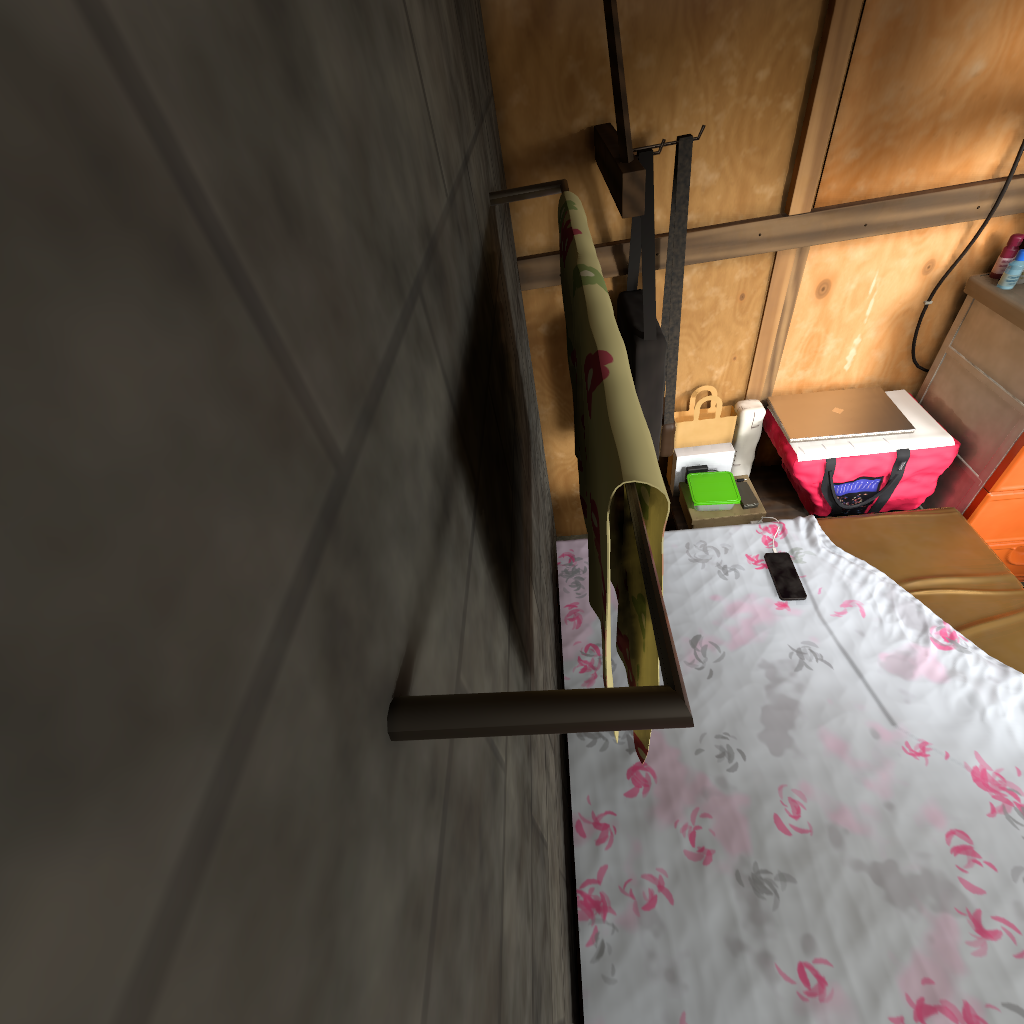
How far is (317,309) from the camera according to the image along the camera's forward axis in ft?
0.632

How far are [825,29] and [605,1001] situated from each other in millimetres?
1986

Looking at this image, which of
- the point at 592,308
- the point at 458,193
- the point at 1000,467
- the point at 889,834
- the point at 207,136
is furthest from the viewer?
the point at 1000,467

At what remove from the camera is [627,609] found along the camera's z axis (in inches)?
25.70

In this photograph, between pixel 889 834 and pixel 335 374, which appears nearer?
pixel 335 374

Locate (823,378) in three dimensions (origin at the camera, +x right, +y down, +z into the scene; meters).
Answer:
(1.061, -0.455, 1.651)

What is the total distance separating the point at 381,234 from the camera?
0.904 ft

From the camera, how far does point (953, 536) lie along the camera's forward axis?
141.2cm

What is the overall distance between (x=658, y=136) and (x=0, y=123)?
1.463m

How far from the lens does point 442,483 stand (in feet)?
1.161

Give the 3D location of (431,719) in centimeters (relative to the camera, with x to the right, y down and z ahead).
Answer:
(-3.6, 9.3, 21.7)

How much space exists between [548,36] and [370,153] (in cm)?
117.0

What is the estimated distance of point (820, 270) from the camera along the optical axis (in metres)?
1.402

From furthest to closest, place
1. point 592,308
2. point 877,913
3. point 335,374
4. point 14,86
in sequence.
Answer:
point 877,913
point 592,308
point 335,374
point 14,86

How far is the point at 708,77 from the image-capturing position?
110.8 cm

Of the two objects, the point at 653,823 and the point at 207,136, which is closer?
the point at 207,136

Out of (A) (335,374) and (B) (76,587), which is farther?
(A) (335,374)

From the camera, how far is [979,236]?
133.1 centimetres

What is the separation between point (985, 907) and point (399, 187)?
1.429 metres

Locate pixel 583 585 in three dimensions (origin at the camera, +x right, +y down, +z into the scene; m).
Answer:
(0.220, 0.226, 1.493)

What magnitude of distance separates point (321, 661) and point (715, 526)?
67.55 inches

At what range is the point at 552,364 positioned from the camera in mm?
1632
